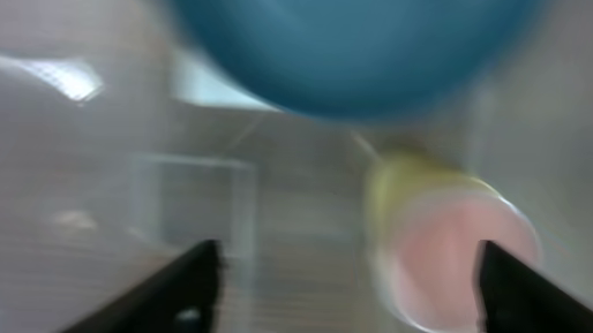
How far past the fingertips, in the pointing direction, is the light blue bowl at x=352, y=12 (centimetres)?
Still 16.4 centimetres.

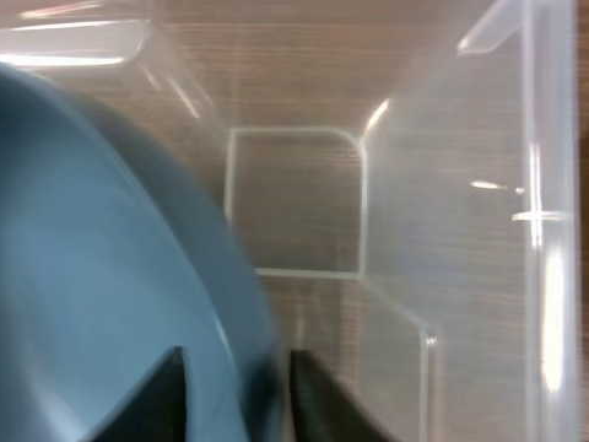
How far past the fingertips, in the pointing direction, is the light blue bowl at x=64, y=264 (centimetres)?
Still 4.9 centimetres.

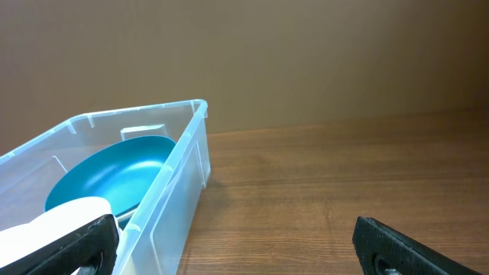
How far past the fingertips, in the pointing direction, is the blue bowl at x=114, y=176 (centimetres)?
Still 29.7 centimetres.

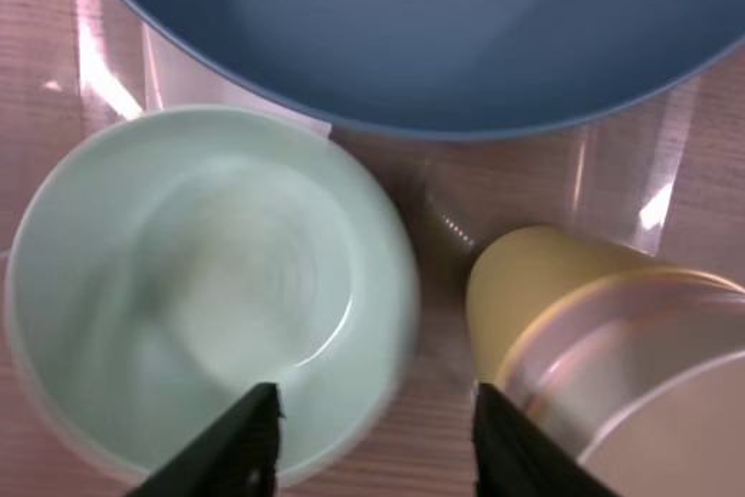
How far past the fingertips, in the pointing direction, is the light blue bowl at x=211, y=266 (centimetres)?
Still 9.5 centimetres.

